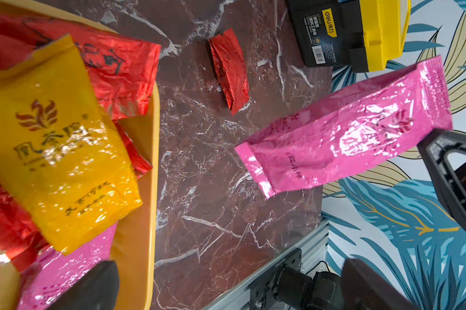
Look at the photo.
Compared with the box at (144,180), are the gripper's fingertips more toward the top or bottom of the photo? Bottom.
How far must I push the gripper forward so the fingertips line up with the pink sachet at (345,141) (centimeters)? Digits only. 7.8
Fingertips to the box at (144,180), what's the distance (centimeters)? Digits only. 12.6
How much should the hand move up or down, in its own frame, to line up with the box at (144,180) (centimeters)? down: 3.4
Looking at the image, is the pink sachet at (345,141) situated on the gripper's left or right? right
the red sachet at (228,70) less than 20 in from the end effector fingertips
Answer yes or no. Yes.
